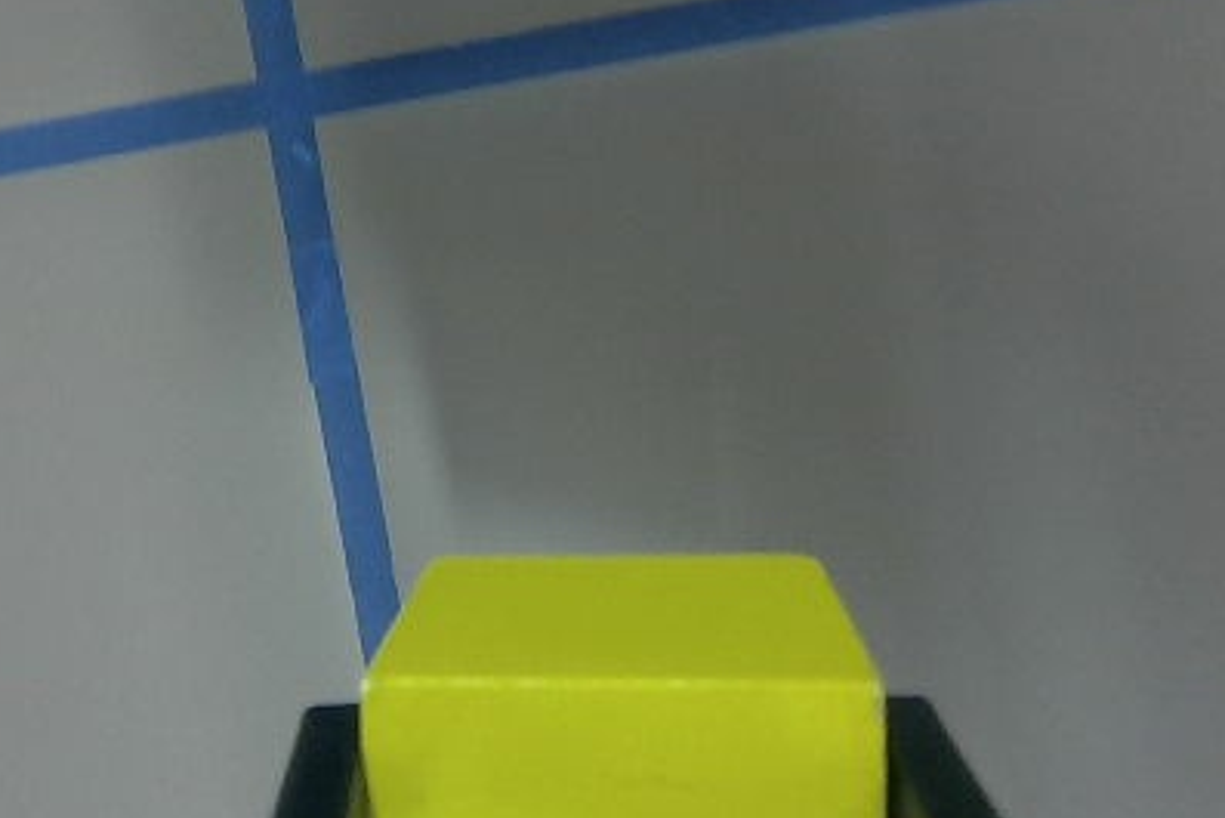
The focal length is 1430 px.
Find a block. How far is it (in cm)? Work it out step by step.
Location: (627, 751)
Edges: (368, 777), (880, 777)
Apparent span = 880 - 368 = 512 px
Real span ≈ 4.8 cm
Distance = focal length * real span / apparent span = 1430 * 4.8 / 512 = 13.4 cm
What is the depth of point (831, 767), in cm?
13.4
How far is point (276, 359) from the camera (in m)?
0.293
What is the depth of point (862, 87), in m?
0.285
